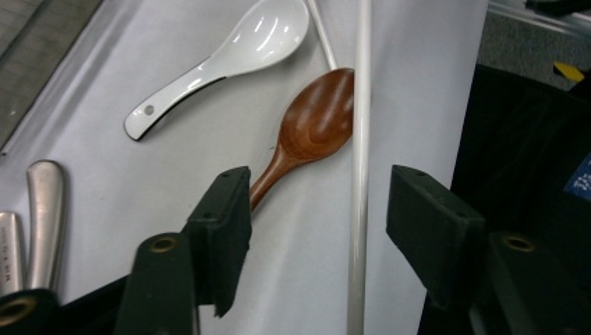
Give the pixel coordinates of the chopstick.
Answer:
(360, 173)

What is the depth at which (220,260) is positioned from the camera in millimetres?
71

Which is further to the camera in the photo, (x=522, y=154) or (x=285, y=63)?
(x=522, y=154)

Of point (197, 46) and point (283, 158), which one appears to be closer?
point (283, 158)

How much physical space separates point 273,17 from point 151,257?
17.4 centimetres

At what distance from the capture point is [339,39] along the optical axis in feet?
0.69

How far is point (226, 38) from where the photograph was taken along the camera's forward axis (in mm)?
207

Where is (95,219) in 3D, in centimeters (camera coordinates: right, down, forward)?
(-11.4, 2.9, 17.1)

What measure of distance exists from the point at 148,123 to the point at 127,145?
0.068 ft

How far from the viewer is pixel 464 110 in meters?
0.20

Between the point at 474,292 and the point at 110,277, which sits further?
the point at 110,277

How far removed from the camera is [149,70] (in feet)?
0.65

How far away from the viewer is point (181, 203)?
0.576 feet

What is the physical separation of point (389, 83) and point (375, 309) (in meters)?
0.14

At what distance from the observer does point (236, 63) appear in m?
0.19

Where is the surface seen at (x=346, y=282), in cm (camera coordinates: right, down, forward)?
(2.9, 6.4, 16.8)

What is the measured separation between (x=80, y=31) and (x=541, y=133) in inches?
13.92

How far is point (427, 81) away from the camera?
205mm
